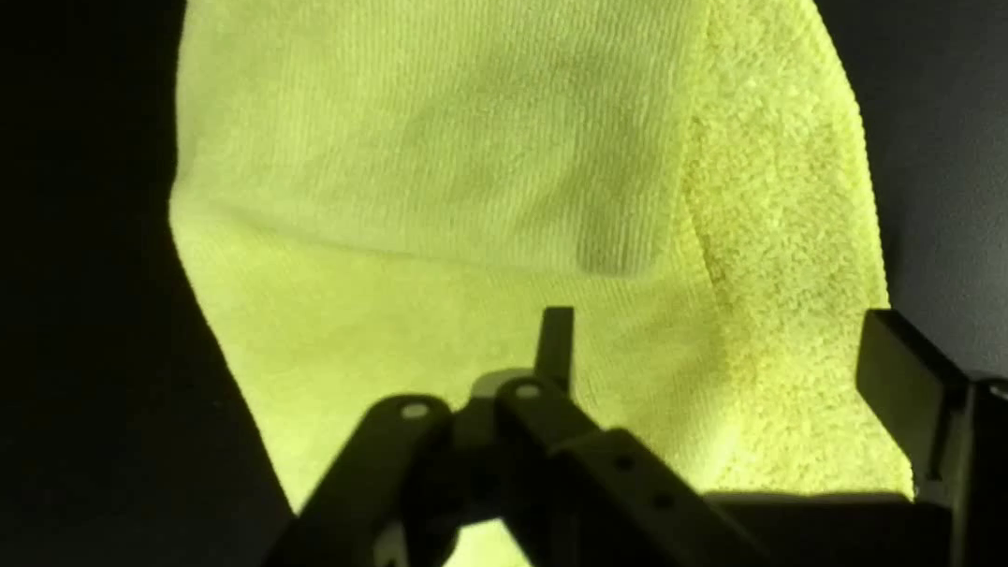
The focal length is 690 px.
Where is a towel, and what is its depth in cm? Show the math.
Position in the image: (518, 108)
Edge pixels: (170, 208), (871, 190)
Size in the image = √((871 − 170)² + (208 − 190)²) = 701 px
Physical size ≈ 18.6 cm
Distance = focal length × physical size ÷ size in the image = 690 × 18.6 ÷ 701 = 18.3 cm
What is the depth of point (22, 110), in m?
0.234
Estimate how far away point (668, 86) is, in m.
0.166
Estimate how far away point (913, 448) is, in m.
0.137
